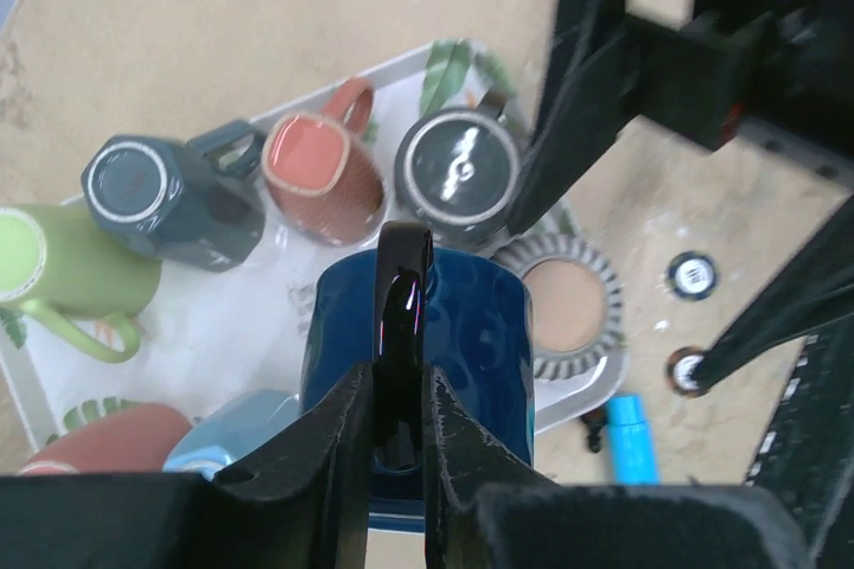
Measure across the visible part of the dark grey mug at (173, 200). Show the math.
Real size ≈ 7.7 cm
Edge pixels: (173, 140), (173, 260)
Size in pixels = 260 - 140 = 120 px
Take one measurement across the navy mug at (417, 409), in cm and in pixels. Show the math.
Real size ≈ 8.4 cm
Edge pixels: (417, 223), (417, 531)
Size in pixels = 531 - 223 = 308 px
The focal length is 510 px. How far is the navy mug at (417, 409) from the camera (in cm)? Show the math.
Distance = focal length × real size / size in pixels = 510 × 8.4 / 308 = 13.9 cm
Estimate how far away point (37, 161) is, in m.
0.41
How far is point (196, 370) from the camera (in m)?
0.40
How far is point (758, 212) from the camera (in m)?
0.40
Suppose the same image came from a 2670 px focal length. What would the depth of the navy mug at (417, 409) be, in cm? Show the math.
Distance = focal length × real size / size in pixels = 2670 × 8.4 / 308 = 72.8 cm
